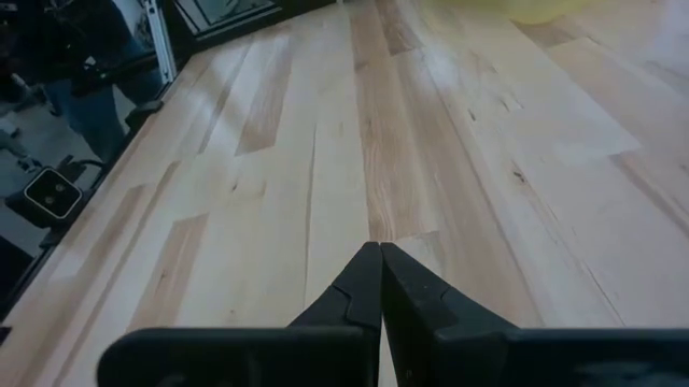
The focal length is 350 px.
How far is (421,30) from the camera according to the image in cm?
42.8

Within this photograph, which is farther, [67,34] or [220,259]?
[67,34]

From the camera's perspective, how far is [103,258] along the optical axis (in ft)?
1.009

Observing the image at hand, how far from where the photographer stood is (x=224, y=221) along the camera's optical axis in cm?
29.0

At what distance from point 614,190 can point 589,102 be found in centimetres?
8.9

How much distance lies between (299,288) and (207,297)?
0.070 meters

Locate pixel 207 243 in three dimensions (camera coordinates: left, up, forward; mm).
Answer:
(109, -39, 278)

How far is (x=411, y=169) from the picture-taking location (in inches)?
10.34

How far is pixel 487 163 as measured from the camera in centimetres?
24.3

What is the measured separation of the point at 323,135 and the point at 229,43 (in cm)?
43.9

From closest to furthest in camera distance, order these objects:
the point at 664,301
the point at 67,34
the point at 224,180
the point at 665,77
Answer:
the point at 664,301
the point at 665,77
the point at 224,180
the point at 67,34

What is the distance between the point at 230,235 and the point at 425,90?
220 mm

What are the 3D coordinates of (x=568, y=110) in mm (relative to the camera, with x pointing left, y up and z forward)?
(-165, 62, 254)

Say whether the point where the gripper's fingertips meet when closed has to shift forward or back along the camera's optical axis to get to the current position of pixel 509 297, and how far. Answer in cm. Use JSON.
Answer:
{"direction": "forward", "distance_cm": 6.6}

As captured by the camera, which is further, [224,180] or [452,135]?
[224,180]

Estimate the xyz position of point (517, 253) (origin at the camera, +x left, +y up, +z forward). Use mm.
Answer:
(-95, -32, 190)

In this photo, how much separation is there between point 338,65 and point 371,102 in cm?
11.6

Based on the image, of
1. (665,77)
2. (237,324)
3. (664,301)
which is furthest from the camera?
(665,77)

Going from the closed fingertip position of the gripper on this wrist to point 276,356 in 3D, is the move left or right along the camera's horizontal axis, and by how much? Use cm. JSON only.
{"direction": "left", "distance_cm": 1.7}

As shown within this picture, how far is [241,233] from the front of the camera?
0.273 meters

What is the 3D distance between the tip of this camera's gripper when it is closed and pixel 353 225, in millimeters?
133

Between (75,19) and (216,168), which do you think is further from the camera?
(75,19)

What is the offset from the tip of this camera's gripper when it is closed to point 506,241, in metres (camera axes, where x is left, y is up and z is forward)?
(-0.082, -0.008, 0.088)

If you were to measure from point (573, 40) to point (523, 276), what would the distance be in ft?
0.831

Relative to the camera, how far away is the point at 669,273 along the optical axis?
0.525ft

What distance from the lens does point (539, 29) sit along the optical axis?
1.122 ft

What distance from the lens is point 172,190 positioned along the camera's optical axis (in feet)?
1.150
